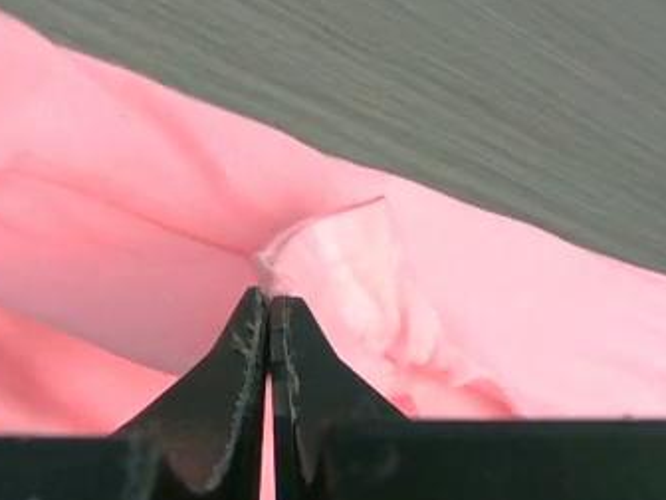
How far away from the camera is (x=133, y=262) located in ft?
0.93

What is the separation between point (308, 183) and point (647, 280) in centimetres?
24.3

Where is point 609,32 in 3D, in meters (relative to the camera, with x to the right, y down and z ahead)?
(0.187, -0.148, 0.531)

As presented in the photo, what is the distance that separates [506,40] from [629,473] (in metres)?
0.45

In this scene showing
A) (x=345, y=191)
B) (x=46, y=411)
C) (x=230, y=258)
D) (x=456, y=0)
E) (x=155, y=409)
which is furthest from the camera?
(x=456, y=0)

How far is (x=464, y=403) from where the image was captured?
36.3 cm

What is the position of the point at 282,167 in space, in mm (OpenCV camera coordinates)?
(-22, -36, 336)

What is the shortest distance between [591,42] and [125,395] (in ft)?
1.29

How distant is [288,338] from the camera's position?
0.12m

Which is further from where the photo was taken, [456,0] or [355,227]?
[456,0]

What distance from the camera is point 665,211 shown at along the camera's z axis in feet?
1.68

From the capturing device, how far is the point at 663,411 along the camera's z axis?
0.45 m

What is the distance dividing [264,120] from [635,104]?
30.1 centimetres

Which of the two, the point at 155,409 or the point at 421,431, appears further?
the point at 155,409

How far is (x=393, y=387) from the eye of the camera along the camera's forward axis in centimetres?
33.7

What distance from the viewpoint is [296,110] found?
0.35 meters

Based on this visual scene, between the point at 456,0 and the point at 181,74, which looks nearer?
the point at 181,74

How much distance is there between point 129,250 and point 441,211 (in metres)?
0.16

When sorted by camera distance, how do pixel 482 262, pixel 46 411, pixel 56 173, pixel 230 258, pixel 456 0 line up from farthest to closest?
pixel 456 0
pixel 482 262
pixel 230 258
pixel 56 173
pixel 46 411

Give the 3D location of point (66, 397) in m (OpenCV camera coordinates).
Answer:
(-0.089, 0.049, 0.256)

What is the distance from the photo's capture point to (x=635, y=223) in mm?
488

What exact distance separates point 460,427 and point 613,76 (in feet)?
1.74

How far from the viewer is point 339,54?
37.4 centimetres
